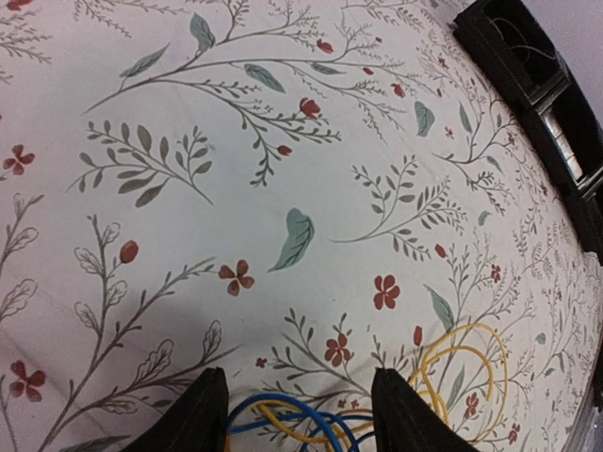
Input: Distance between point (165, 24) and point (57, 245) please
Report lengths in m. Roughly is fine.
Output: Somewhere around 0.11 m.
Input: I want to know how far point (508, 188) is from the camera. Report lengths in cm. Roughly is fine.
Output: About 23 cm from the camera.
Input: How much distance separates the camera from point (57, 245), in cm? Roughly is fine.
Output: Somewhere near 8 cm.
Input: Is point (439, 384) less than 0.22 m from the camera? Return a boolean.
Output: True
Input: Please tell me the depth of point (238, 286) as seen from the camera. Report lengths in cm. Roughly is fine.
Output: 11 cm, roughly.
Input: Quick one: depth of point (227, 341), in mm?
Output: Roughly 102 mm from the viewpoint.
